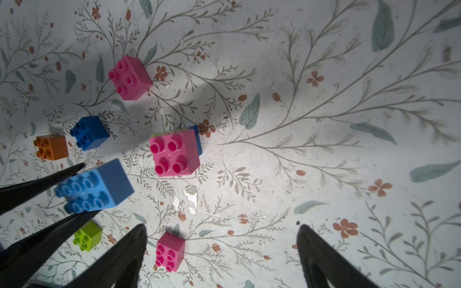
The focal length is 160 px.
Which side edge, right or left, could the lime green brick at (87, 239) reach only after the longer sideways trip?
Right.
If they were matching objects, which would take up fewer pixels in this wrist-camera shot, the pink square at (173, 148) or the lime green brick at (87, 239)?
The lime green brick.
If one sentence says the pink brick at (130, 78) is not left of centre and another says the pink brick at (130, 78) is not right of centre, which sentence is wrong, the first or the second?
The first.
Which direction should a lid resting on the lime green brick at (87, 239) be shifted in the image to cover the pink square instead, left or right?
Right.
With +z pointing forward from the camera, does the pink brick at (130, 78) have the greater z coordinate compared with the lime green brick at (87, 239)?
No.
